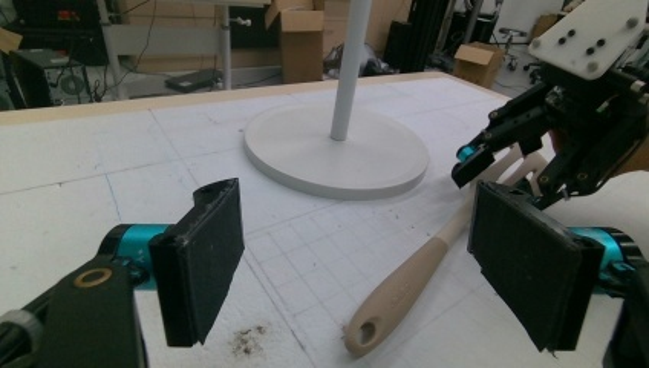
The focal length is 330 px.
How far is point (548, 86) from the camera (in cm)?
26.4
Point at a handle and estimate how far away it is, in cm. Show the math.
Location: (381, 312)
Edges: (382, 284), (410, 308)
Span in the image = sqrt((410 - 382)**2 + (308 - 284)**2) = 37 px
Real span ~ 2.3 cm
Distance from the camera = focal length * real span / span in the image = 330 * 2.3 / 37 = 20.5 cm
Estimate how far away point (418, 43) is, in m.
1.478
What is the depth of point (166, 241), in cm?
6.7
